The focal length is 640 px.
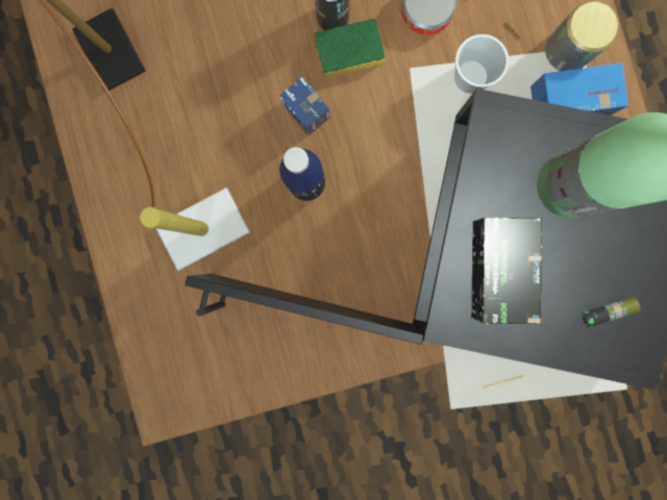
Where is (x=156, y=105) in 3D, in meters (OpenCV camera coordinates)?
(-0.285, -0.233, 1.035)

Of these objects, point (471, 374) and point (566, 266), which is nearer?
point (566, 266)

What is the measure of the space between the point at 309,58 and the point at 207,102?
0.177 meters

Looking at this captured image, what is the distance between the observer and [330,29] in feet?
3.283

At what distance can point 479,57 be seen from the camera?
39.65 inches

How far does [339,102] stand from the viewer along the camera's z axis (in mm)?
1030

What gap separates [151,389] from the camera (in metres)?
1.027

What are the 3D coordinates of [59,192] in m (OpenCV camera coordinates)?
(-0.720, -0.152, 1.688)

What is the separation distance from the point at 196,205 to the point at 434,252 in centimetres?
38.2

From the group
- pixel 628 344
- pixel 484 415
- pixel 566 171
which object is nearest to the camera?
pixel 566 171

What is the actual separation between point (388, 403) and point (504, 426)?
30.7cm

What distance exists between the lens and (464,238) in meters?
0.862

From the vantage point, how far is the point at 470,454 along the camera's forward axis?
5.440 feet

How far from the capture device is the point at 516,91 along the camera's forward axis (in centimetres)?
102.5

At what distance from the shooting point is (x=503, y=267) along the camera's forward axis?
786mm

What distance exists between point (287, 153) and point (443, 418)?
3.551 feet

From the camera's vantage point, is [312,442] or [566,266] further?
[312,442]

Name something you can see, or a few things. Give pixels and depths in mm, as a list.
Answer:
- box (507, 270): 786 mm
- sponge (349, 48): 1000 mm
- can (582, 35): 915 mm
- cup (479, 63): 1021 mm
